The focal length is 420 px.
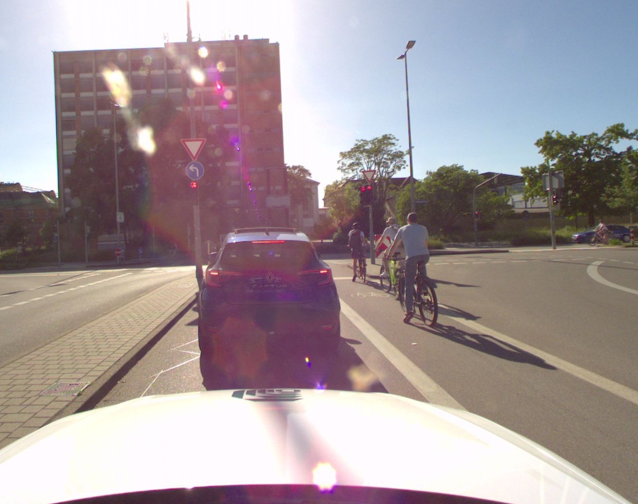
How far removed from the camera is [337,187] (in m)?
79.4

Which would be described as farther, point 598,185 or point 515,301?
point 598,185

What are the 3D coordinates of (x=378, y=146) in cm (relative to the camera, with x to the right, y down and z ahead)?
(853, -1581, 6499)

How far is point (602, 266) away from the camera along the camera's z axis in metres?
15.1

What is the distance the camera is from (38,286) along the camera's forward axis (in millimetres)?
13988

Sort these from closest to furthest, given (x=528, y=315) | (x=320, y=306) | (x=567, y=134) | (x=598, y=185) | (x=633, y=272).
1. (x=320, y=306)
2. (x=528, y=315)
3. (x=633, y=272)
4. (x=598, y=185)
5. (x=567, y=134)

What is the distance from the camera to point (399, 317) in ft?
25.0

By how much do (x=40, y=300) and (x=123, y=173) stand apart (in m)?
42.2

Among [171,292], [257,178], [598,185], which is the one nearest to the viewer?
[171,292]

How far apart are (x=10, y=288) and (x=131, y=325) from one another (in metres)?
11.1

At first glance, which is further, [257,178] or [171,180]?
[257,178]

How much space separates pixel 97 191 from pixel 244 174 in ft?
114

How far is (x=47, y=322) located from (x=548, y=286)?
1148cm

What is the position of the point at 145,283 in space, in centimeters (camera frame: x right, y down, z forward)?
(-581, 102, 1336)

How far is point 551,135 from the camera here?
4899 centimetres

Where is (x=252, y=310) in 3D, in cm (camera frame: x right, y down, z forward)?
(-84, 69, 506)

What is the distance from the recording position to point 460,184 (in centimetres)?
4396

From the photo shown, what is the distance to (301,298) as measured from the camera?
503 centimetres

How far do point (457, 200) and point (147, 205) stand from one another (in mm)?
33890

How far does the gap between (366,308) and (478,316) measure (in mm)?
1938

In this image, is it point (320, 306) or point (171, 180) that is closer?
point (320, 306)

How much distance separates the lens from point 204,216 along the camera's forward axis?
168 ft

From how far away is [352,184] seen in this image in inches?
2910
